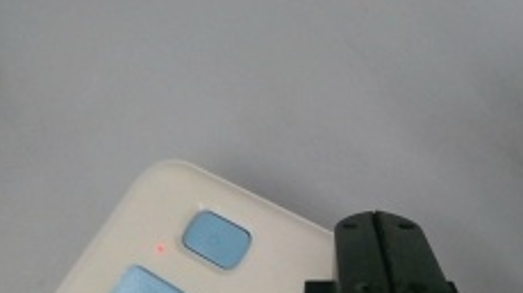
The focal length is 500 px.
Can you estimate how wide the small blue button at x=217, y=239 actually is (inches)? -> around 0.4 in
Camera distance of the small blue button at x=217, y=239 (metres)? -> around 0.125 m
